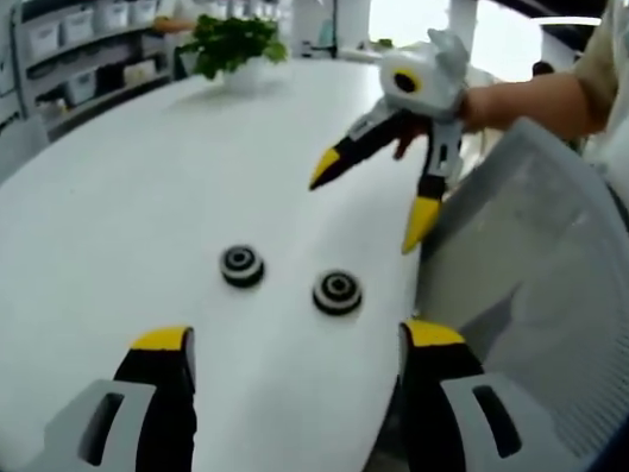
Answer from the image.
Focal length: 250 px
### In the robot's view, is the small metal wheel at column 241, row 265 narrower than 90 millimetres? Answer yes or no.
yes

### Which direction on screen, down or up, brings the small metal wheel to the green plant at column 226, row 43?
up

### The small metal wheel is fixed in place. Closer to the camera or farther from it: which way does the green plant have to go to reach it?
closer

